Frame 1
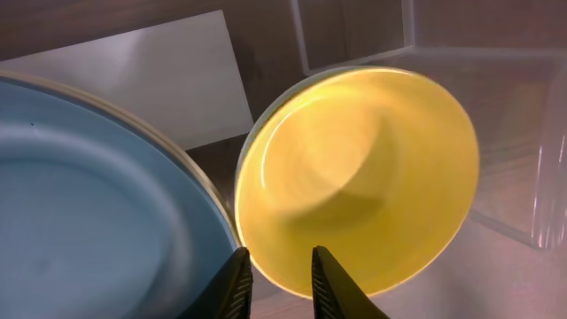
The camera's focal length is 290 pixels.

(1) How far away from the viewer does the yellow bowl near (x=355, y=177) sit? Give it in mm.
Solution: The camera is 183 mm from the yellow bowl near (x=355, y=177).
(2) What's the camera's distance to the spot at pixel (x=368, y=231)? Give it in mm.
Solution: Depth: 180 mm.
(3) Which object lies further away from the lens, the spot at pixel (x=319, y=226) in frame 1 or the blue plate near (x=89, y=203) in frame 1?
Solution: The spot at pixel (x=319, y=226) in frame 1 is further away.
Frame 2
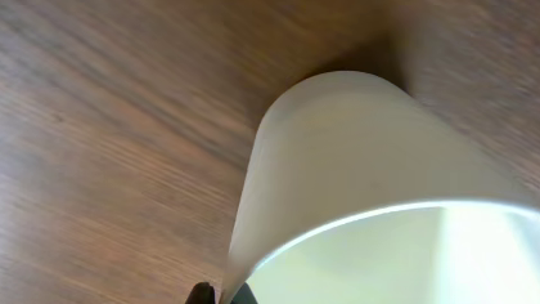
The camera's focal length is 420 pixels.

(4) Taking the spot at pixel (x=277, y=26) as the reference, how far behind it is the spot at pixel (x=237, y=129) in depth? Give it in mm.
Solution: 20 mm, approximately.
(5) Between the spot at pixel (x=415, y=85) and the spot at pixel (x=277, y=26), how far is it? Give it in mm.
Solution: They're about 51 mm apart.
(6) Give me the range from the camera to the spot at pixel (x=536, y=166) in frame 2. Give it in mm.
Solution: About 164 mm.
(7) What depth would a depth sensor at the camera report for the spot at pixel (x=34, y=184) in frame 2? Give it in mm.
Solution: 171 mm from the camera.
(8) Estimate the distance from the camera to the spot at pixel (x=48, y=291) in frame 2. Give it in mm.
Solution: Around 210 mm.
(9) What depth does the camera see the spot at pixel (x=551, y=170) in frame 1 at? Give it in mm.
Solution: It's roughly 256 mm from the lens.
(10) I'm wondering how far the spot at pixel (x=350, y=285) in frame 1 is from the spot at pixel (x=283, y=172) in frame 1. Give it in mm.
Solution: Approximately 110 mm.
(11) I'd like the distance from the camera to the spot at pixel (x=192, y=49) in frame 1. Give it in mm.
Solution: Roughly 165 mm.
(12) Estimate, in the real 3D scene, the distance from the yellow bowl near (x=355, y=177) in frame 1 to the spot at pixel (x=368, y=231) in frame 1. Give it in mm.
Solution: That's roughly 35 mm.
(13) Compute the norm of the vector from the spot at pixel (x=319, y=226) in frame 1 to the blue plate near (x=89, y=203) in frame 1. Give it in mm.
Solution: Approximately 134 mm.
